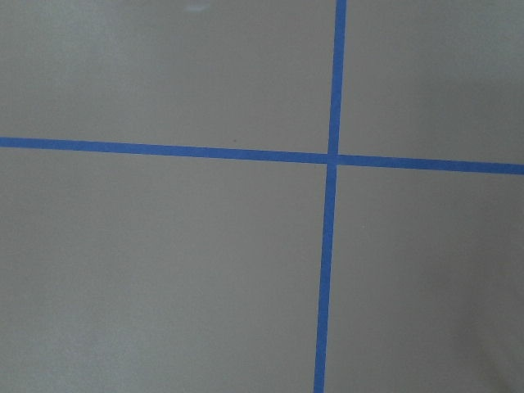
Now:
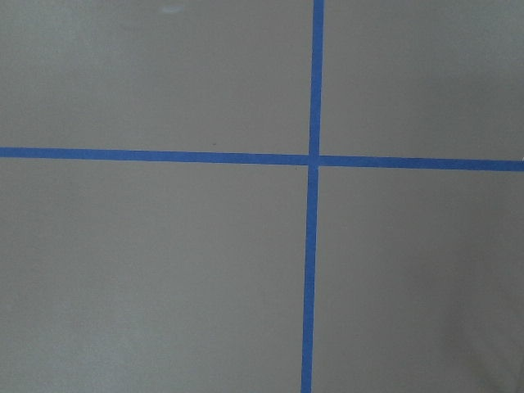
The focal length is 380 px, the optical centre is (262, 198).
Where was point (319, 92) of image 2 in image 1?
[340, 92]
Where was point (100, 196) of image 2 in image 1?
[120, 189]
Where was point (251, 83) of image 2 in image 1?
[273, 82]
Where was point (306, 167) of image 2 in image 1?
[325, 166]
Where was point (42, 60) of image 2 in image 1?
[67, 54]
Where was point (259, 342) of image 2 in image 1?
[274, 338]
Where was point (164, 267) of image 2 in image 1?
[181, 261]
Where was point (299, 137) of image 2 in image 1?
[318, 137]
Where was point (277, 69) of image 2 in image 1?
[298, 69]
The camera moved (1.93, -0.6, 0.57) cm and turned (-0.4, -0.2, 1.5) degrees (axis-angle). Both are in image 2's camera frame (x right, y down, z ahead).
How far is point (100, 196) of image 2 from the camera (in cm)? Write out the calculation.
Match in image 1: (120, 189)
Lens distortion: small
With the camera's turn undone = (120, 189) rotated by (0.4, 0.2, -1.5) degrees = (121, 190)
Parallax in x = 121 - 100 = 21 px
Pixels from centre = 121 - 262 = -141 px
Depth = (focal length * move right - pixels from centre * move ahead) / parallax = (380 * 1.93 - (-141) * 0.57) / 21 = (733.4 - (-80.37)) / 21 = 813.77 / 21 = 38.8 cm
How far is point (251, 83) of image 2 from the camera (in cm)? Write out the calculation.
Match in image 1: (273, 82)
Lens distortion: small
With the camera's turn undone = (273, 82) rotated by (0.4, 0.2, -1.5) degrees = (271, 79)
Parallax in x = 271 - 251 = 20 px
Pixels from centre = 271 - 262 = 9 px
Depth = (focal length * move right - pixels from centre * move ahead) / parallax = (380 * 1.93 - 9 * 0.57) / 20 = (733.4 - 5.13) / 20 = 728.27 / 20 = 36.4 cm
